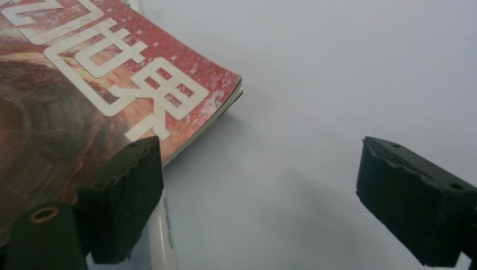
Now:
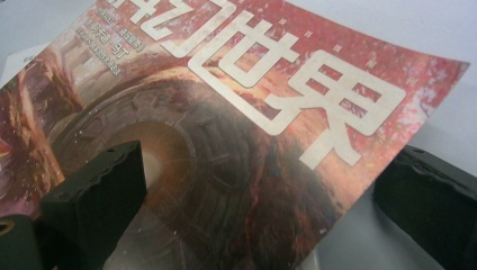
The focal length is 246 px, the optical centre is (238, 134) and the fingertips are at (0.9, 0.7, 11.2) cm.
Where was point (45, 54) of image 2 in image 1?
out of view
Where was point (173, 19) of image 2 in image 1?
[39, 11]
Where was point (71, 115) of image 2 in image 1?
out of view
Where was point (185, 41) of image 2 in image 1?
[46, 31]
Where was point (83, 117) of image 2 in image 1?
out of view
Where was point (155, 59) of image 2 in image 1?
[10, 42]
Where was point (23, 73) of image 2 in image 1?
out of view
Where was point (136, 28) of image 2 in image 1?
out of view
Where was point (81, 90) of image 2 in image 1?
out of view
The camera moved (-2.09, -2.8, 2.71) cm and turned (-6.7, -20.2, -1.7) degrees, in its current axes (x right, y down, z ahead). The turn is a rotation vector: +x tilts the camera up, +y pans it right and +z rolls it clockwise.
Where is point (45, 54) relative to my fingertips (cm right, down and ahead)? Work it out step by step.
Match in image 1: out of view, so can't triangulate
Estimated depth ≈ 14.7 cm
Right of the camera ≈ -11.7 cm
Down from the camera ≈ -4.9 cm
Offset = (right, down, depth) - fingertips = (-11.7, -4.9, 14.7) - (0.9, 0.7, 11.2) = (-12.6, -5.6, 3.5) cm
Between the fingers? no
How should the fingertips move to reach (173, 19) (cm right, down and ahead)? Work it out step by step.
Match in image 1: (39, 11)
Lens distortion: small
Corrected for the turn = (39, 11) rotated by (6.7, 20.2, 1.7) degrees = (151, -4)
Shift in y = -4 - 19 = -23 px
Pixels from centre = -4 - 134 = -138 px
Depth = (focal length * move down - pixels from centre * move ahead) / shift = (246 * (-2.8) - (-138) * 2.71) / (-23) = (-688.8 - (-373.98)) / (-23) = -314.82 / (-23) = 13.7 cm
Right of the camera = (x - centre x) * depth / focal length = (173 - 238) * 13.7 / 246 = -3.6 cm
Down from the camera = (y - centre y) * depth / focal length = (19 - 134) * 13.7 / 246 = -6.4 cm
Offset = (right, down, depth) - fingertips = (-3.6, -6.4, 13.7) - (0.9, 0.7, 11.2) = (-4.5, -7.1, 2.5) cm
Between the fingers? no
